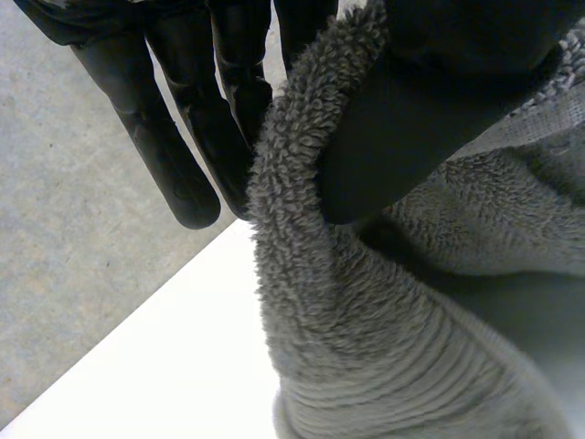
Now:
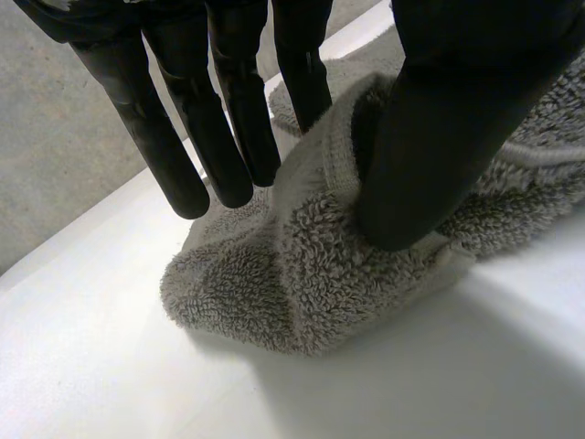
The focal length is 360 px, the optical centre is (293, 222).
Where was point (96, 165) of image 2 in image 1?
[77, 327]
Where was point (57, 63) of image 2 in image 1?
[43, 248]
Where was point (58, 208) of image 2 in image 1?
[40, 373]
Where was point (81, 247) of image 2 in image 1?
[67, 418]
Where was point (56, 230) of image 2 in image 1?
[37, 395]
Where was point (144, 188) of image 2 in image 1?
[123, 348]
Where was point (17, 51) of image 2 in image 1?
[10, 245]
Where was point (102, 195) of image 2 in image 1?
[83, 353]
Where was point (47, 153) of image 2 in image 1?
[32, 324]
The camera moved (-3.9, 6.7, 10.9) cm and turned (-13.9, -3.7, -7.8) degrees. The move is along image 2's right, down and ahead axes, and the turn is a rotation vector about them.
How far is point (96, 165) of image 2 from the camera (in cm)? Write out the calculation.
Same point in image 1: (77, 327)
Lens distortion: small
Without the rotation = (77, 327) rotated by (13.9, 3.7, 7.8) degrees = (108, 209)
Parallax in y = 209 - 165 = 44 px
Pixels from centre = 209 - 222 = -13 px
Depth = (focal length * move down - pixels from centre * move ahead) / parallax = (360 * 6.7 - (-13) * 10.9) / 44 = (2412 - (-141.7)) / 44 = 2553.7 / 44 = 58.0 cm
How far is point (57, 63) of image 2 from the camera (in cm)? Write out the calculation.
Same point in image 1: (43, 248)
Lens distortion: small
Without the rotation = (43, 248) rotated by (13.9, 3.7, 7.8) degrees = (76, 129)
Parallax in y = 129 - 63 = 66 px
Pixels from centre = 129 - 222 = -93 px
Depth = (focal length * move down - pixels from centre * move ahead) / parallax = (360 * 6.7 - (-93) * 10.9) / 66 = (2412 - (-1013.7)) / 66 = 3425.7 / 66 = 51.9 cm
